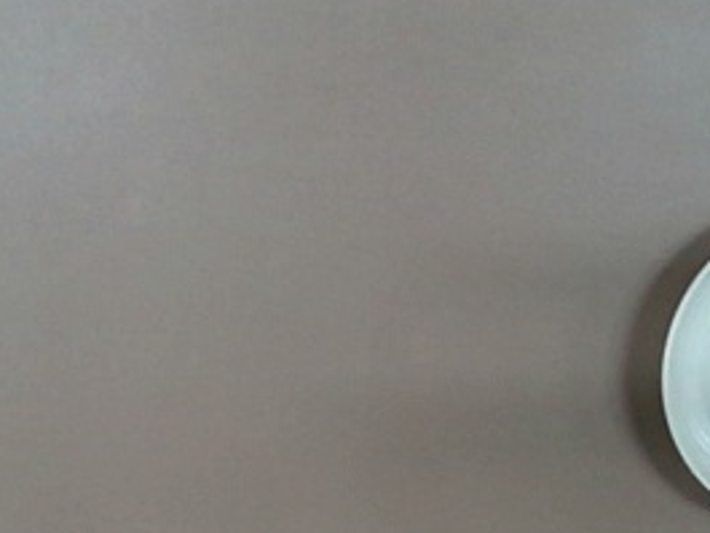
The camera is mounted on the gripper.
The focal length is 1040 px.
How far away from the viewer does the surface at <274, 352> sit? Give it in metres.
Around 0.619 metres.
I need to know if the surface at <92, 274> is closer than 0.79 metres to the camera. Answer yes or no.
Yes.
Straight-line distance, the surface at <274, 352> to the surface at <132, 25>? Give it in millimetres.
Around 208 millimetres.
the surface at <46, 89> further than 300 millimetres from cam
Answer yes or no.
Yes.
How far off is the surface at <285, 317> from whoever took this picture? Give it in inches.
Around 24.3 inches.
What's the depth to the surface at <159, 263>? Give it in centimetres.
Around 60.7 centimetres.
